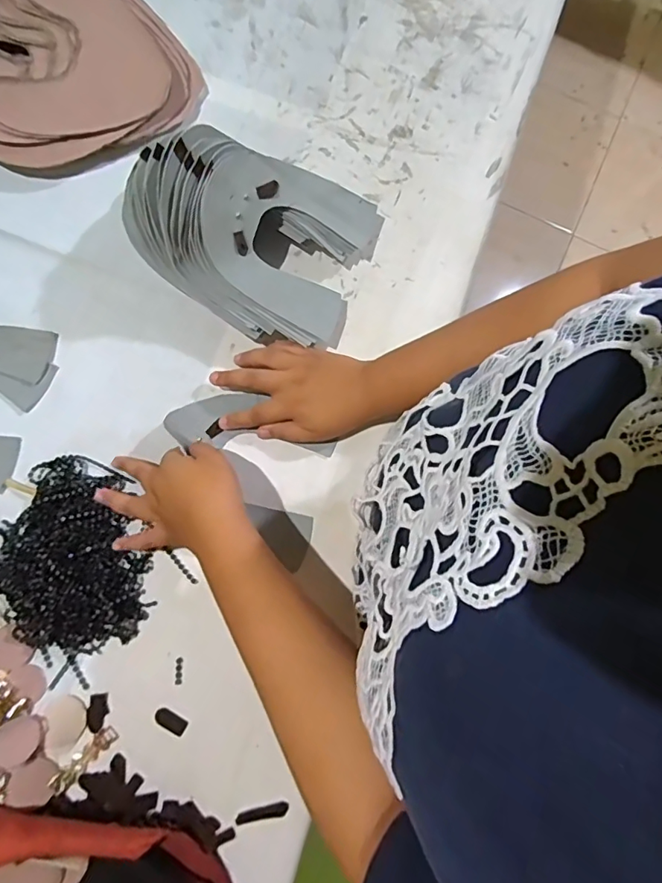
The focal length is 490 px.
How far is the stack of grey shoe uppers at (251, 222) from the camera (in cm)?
44.0
